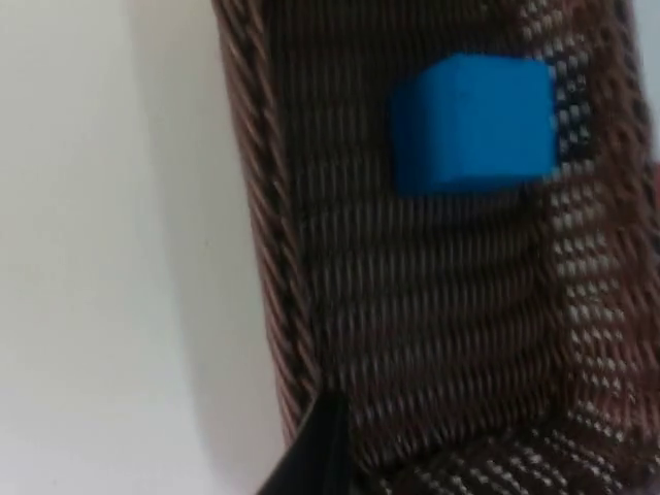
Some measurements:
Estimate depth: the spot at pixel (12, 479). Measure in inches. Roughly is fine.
~10 inches.
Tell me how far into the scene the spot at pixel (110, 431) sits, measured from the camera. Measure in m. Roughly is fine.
~0.27 metres.
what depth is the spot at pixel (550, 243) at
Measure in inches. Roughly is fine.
~13 inches.
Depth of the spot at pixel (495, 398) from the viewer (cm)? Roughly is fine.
~33 centimetres.
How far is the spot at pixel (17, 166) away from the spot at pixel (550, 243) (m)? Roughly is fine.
~0.26 metres.
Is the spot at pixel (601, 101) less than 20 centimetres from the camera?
No.
